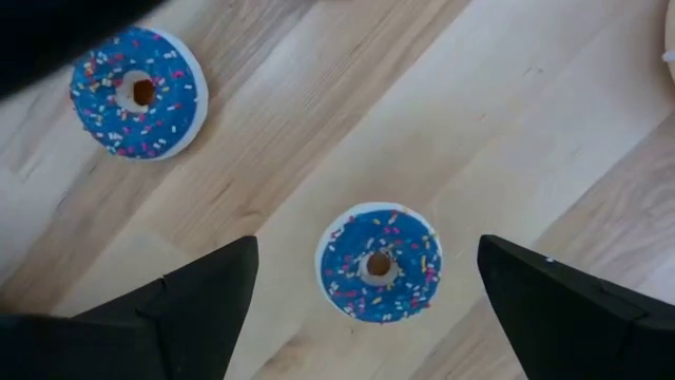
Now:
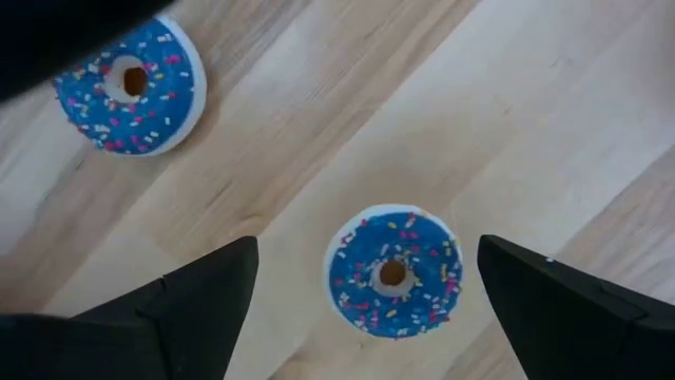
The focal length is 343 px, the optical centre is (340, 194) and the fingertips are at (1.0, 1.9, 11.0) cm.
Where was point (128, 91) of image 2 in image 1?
[137, 101]
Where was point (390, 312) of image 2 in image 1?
[376, 300]
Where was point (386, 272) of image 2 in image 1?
[373, 264]
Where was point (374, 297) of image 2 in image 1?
[362, 286]
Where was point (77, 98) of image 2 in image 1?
[92, 109]
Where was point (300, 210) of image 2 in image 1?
[294, 208]
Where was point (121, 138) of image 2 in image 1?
[133, 145]
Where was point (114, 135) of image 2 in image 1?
[126, 142]
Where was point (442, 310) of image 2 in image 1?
[422, 297]
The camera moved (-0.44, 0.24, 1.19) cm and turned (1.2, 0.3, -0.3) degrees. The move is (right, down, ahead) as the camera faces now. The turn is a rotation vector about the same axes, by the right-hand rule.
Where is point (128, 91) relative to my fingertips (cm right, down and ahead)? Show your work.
Match in image 1: (137, 101)
Lens distortion: small
Without the rotation = (137, 101) rotated by (-1.2, -0.3, 0.3) degrees = (136, 107)
Disparity in y = 107 - 91 = 16 px
Pixels from centre = 107 - 194 = -87 px
Depth = (focal length * move down - pixels from centre * move ahead) / disparity = (343 * 0.24 - (-87) * 1.19) / 16 = (82.32 - (-103.53)) / 16 = 185.85 / 16 = 11.6 cm
Right of the camera = (x - centre x) * depth / focal length = (128 - 340) * 11.6 / 343 = -7.2 cm
Down from the camera = (y - centre y) * depth / focal length = (91 - 194) * 11.6 / 343 = -3.5 cm
From the fingertips = (right, down, depth) - fingertips = (-7.2, -3.5, 11.6) - (1.0, 1.9, 11.0) = (-8.2, -5.4, 0.6) cm
Between the fingers? no
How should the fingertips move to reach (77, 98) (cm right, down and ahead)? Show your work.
Match in image 1: (92, 109)
Lens distortion: small
Without the rotation = (92, 109) rotated by (-1.2, -0.3, 0.3) degrees = (91, 115)
Disparity in y = 115 - 98 = 17 px
Pixels from centre = 115 - 194 = -79 px
Depth = (focal length * move down - pixels from centre * move ahead) / disparity = (343 * 0.24 - (-79) * 1.19) / 17 = (82.32 - (-94.01)) / 17 = 176.33 / 17 = 10.4 cm
Right of the camera ≈ -8.1 cm
Down from the camera ≈ -3.0 cm
From the fingertips = (right, down, depth) - fingertips = (-8.1, -3.0, 10.4) - (1.0, 1.9, 11.0) = (-9.1, -4.9, -0.6) cm
Between the fingers? no
